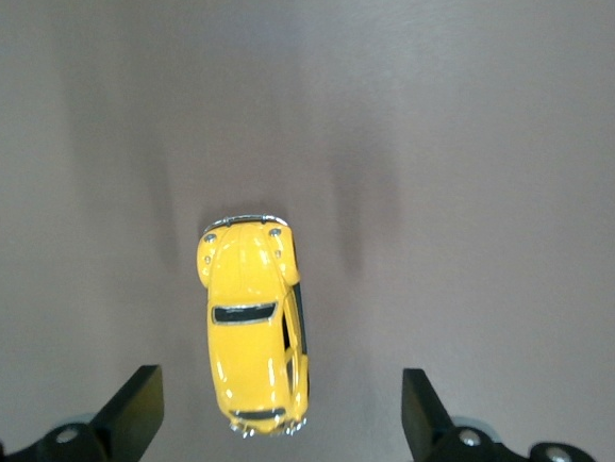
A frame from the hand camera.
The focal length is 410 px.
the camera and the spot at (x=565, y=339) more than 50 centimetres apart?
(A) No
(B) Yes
(A) No
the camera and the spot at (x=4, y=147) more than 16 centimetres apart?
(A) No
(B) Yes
(B) Yes
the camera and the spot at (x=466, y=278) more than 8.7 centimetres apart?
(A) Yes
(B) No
(A) Yes
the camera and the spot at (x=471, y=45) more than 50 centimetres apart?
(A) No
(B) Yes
(A) No
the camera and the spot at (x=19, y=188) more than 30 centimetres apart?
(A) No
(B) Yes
(A) No
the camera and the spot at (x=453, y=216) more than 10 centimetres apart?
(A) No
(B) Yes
(B) Yes
